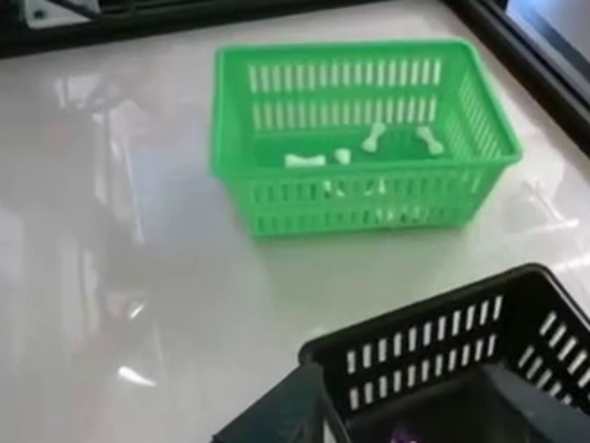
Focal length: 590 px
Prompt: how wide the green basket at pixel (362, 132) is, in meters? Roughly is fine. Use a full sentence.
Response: Width-wise, the green basket at pixel (362, 132) comes in at 0.15 m.

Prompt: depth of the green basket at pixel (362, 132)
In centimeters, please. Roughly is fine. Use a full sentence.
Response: The z-distance from the camera to the green basket at pixel (362, 132) is 37 cm.

